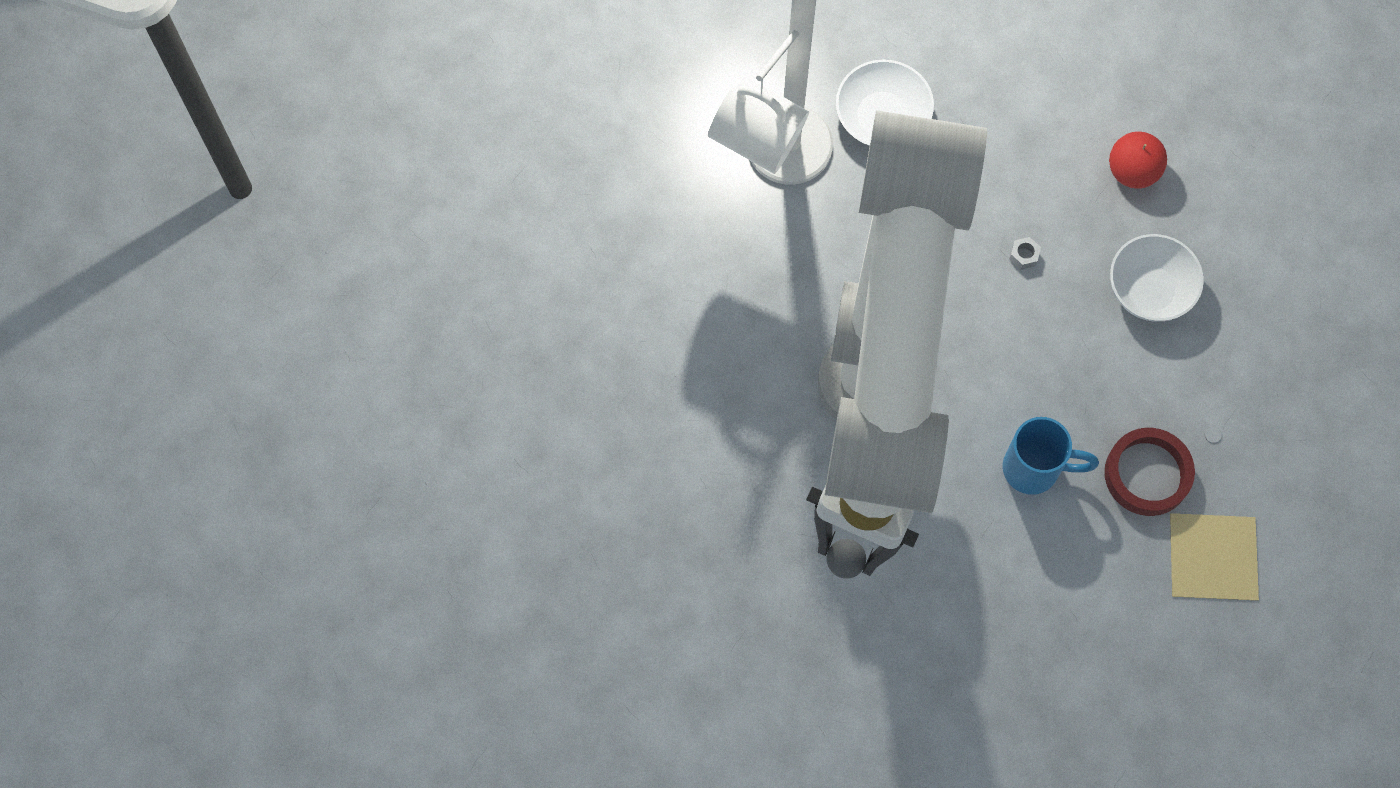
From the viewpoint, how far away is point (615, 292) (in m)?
2.470

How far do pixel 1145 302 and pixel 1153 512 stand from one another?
261mm

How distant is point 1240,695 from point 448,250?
1.049 metres

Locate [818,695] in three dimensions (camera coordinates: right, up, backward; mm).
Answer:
(132, -335, -2316)

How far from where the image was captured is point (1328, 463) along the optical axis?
7.888ft

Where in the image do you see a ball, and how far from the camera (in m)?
[846, 558], 2.065 m

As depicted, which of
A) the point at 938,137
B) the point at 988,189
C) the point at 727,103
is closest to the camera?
the point at 938,137

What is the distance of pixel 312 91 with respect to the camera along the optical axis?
2.555m

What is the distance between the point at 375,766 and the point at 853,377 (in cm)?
68.2

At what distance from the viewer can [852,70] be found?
2527mm

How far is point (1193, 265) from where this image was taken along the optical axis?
245.1cm

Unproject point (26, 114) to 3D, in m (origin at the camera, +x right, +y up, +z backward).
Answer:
(-0.823, 0.341, -2.544)

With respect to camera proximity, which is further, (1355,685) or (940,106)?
(940,106)

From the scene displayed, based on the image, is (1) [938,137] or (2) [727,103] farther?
(2) [727,103]

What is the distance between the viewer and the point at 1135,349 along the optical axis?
2.449 m

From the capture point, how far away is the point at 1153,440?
239.9cm

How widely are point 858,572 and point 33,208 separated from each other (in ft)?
3.689

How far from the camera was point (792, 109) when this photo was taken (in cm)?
226.6
